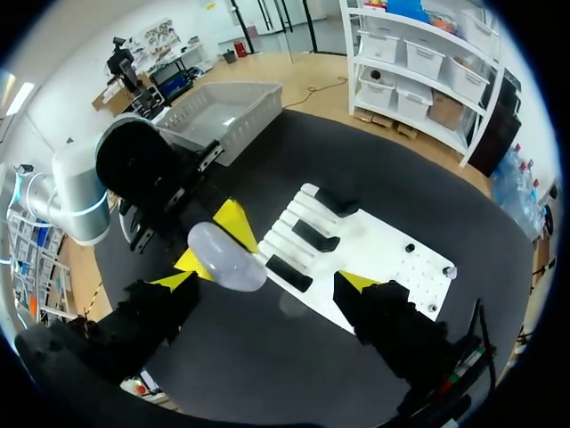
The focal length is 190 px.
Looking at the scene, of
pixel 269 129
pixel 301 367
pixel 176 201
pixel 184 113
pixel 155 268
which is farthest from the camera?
pixel 184 113

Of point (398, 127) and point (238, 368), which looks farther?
point (398, 127)

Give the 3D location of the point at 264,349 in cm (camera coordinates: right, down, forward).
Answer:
(-1.3, 19.6, 20.6)

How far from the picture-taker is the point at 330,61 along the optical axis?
2.164 m

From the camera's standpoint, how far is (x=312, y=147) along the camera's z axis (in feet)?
1.163

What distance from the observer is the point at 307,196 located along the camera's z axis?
11.65 inches

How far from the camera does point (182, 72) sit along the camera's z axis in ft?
9.018

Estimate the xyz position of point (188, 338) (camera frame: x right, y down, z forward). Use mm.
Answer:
(-140, 214, 231)

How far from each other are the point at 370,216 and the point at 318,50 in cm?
363.6

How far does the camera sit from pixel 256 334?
8.65 inches

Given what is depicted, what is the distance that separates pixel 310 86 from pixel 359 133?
198.5 cm

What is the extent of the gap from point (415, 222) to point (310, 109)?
5.625 feet

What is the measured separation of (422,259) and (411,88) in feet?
4.884

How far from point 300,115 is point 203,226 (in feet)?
1.322

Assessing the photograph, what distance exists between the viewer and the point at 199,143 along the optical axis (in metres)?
0.331

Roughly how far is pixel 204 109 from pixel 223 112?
0.348 ft

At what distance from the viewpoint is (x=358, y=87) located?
133.4cm

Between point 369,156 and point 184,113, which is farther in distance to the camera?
point 184,113

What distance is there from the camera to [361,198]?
0.917 feet

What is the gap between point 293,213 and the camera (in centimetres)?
28.8

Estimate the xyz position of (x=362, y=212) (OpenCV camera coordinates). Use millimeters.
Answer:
(133, 7, 261)

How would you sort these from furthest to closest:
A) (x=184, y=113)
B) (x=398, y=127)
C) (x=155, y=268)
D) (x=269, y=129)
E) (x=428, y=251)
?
1. (x=398, y=127)
2. (x=184, y=113)
3. (x=269, y=129)
4. (x=155, y=268)
5. (x=428, y=251)

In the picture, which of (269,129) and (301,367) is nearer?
(301,367)
